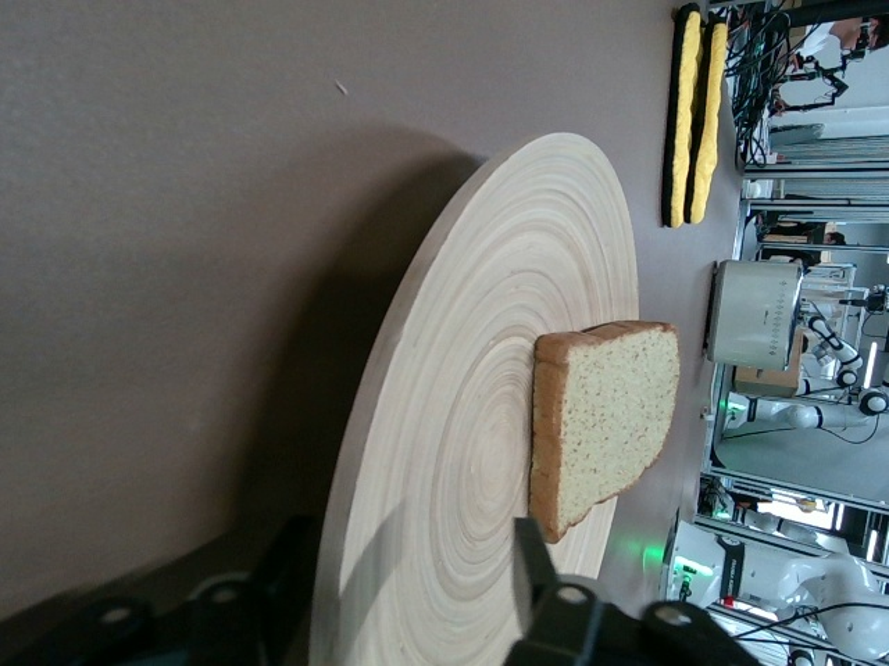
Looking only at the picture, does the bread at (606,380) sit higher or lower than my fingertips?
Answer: higher
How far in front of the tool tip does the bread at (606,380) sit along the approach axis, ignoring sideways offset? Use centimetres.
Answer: 14.4 centimetres
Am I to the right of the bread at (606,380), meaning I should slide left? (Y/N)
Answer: N
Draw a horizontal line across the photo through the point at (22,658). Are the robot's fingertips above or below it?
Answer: above
